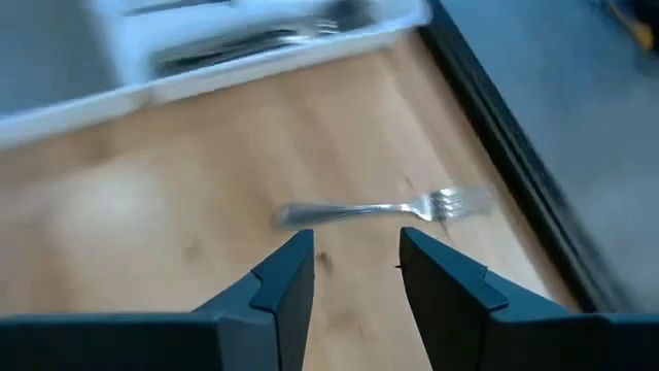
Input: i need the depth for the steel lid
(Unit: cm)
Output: The camera can't see the steel lid from here.
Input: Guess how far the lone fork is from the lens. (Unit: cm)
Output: The camera is 29.8 centimeters from the lone fork.
